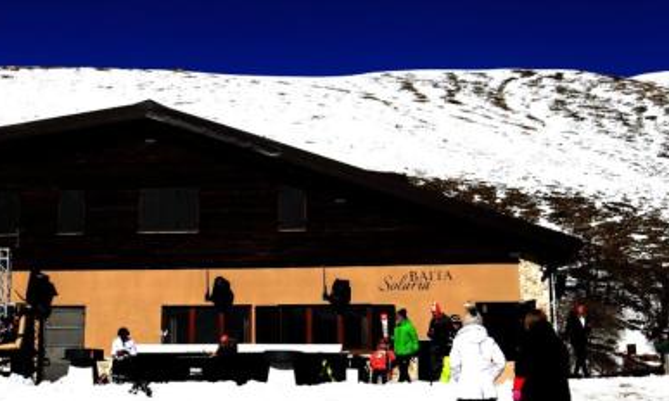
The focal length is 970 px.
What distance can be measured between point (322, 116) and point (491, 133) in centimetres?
1107

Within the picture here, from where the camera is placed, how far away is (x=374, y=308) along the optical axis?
23479mm

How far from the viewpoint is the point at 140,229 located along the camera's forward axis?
24.2 meters

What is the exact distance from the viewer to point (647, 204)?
49.5m

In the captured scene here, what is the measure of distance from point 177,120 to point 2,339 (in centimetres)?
776

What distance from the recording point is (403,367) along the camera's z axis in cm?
1892

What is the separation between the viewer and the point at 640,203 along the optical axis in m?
49.8

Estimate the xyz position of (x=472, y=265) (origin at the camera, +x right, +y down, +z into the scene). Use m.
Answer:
(3.22, 1.53, 23.57)

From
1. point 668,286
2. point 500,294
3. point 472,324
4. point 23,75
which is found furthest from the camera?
point 23,75

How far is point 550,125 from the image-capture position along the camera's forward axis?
69405mm

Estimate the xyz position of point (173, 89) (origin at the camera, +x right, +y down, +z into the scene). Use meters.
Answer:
(-12.09, -8.41, 72.42)

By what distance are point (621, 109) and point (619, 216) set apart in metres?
31.2

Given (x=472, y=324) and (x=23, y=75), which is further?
(x=23, y=75)

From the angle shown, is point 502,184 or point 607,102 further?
point 607,102

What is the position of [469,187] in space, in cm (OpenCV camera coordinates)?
(658, -65, 4927)

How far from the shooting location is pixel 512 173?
53.4m

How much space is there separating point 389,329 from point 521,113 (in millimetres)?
52343

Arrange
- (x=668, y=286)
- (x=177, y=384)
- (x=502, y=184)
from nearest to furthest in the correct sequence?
(x=177, y=384), (x=668, y=286), (x=502, y=184)

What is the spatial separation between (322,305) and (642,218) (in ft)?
90.1

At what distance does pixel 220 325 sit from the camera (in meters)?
23.5

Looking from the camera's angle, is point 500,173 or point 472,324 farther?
point 500,173

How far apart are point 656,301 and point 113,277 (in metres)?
21.7

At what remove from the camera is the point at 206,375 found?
17.9 meters
